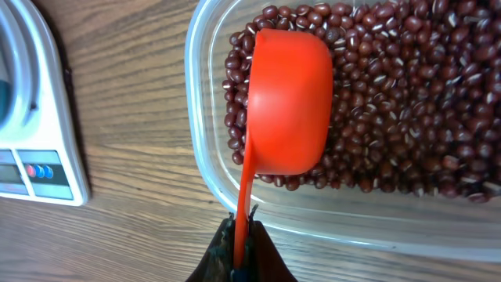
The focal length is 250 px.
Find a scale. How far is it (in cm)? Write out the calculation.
Position in the image: (42, 172)
Edges: (44, 21), (44, 201)
Size in the image = 201 - 21 = 180 px
Actual size: about 18.4 cm
Distance = focal length * actual size / size in the image = 250 * 18.4 / 180 = 25.6 cm
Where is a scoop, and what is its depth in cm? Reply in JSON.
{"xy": [291, 70], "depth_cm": 9.1}
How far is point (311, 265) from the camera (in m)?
0.191
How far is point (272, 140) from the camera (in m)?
0.092
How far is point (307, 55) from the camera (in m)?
0.096
